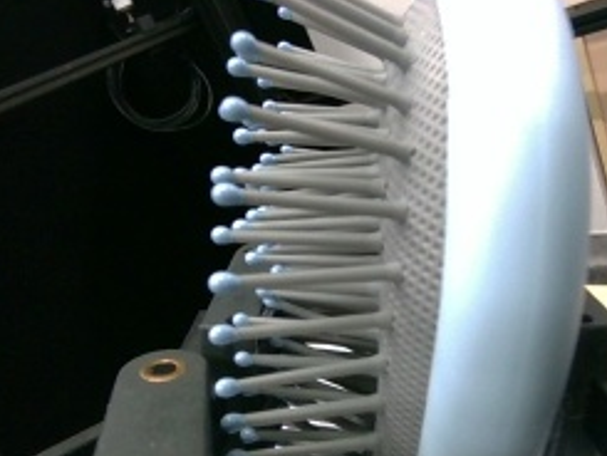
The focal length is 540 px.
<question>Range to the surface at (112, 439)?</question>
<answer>Roughly 6.6 cm</answer>
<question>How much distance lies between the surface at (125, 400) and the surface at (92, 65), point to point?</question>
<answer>Roughly 137.0 cm</answer>
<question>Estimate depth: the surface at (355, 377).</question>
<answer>Roughly 8.3 cm</answer>
